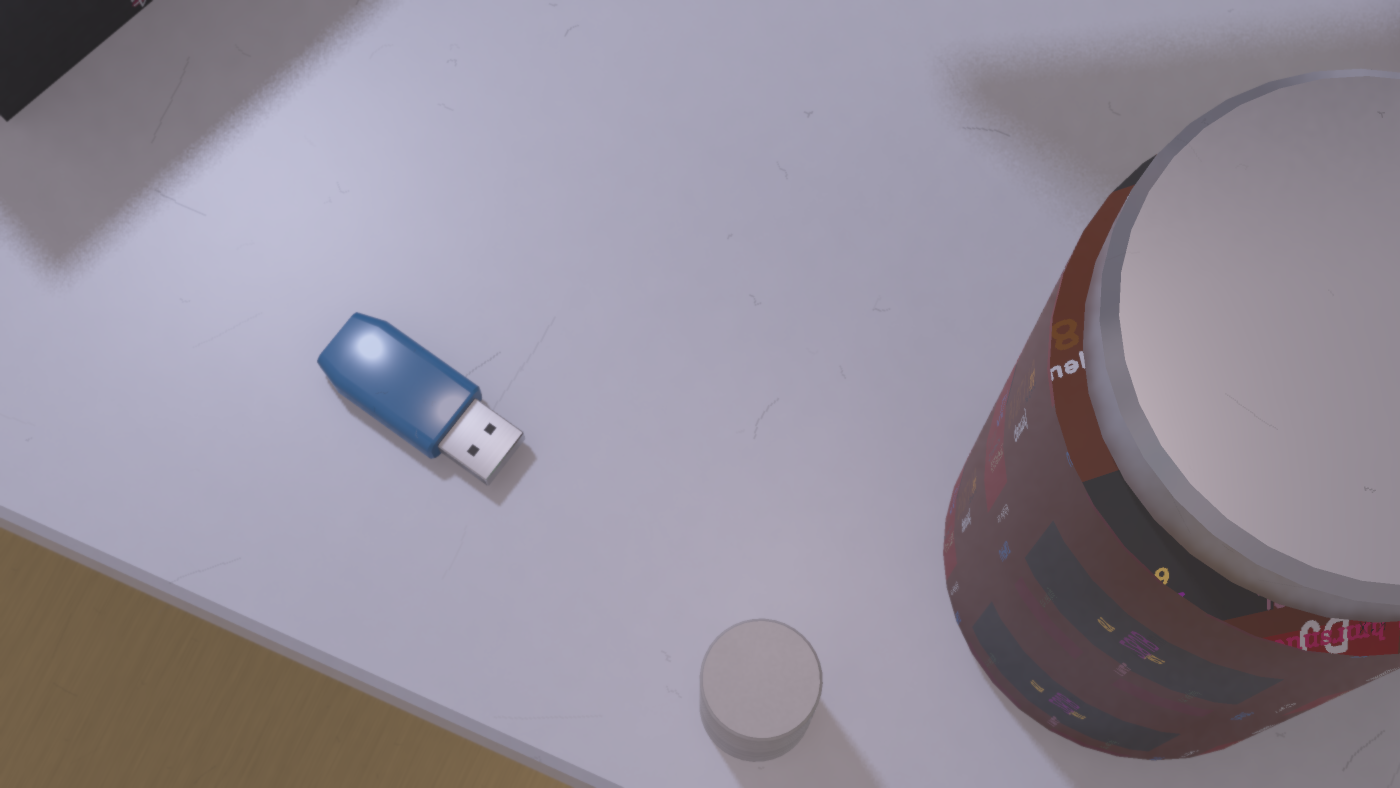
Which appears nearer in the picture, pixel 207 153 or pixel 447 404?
pixel 447 404

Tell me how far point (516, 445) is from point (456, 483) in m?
0.014

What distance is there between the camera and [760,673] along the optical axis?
340 mm

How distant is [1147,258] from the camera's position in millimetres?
244

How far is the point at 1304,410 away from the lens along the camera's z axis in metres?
0.238

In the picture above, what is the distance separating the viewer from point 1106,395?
245 mm

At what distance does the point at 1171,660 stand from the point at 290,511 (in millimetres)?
179

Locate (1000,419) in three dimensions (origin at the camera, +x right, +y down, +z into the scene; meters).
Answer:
(0.047, 0.004, 0.307)

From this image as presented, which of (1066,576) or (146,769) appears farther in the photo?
(146,769)

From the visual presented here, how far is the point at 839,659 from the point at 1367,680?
0.382 feet

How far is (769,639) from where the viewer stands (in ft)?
1.122

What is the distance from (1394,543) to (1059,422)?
4.5cm

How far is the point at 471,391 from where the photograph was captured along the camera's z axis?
37.9 cm

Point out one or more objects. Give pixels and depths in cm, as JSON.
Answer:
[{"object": "plug", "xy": [418, 396], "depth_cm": 37.9}]

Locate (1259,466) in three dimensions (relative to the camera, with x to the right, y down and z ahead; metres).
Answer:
(0.067, 0.009, 0.236)

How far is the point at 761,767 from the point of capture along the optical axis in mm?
367

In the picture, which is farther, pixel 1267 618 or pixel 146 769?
pixel 146 769

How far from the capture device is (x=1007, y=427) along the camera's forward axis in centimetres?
29.8
